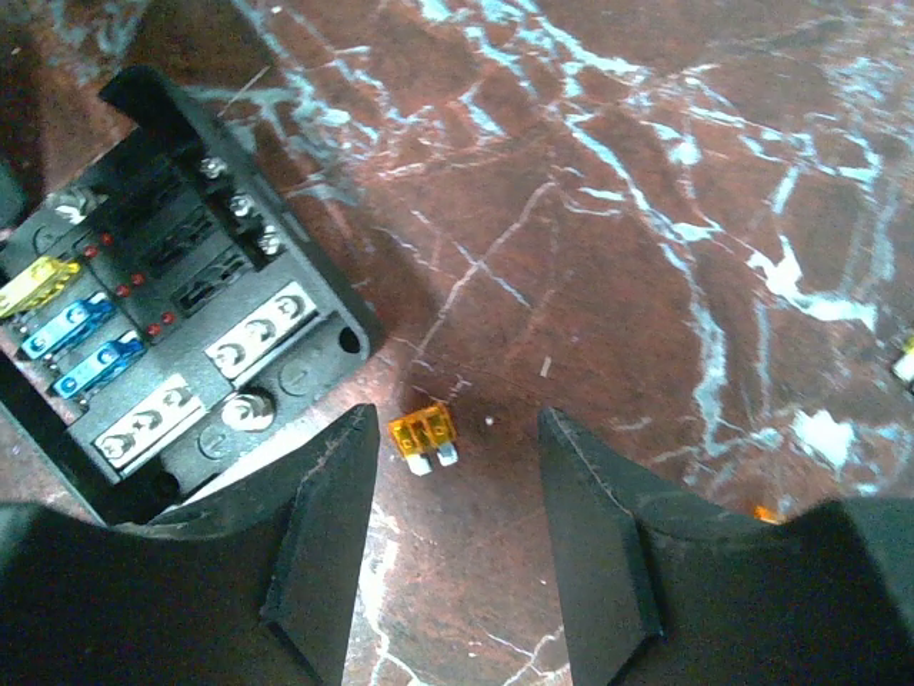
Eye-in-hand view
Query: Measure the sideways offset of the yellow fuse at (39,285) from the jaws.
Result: 96mm left
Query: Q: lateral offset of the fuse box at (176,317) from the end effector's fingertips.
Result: 67mm left
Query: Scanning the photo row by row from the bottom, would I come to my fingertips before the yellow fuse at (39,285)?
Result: yes
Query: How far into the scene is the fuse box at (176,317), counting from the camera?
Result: 143mm
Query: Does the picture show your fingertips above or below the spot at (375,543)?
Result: above
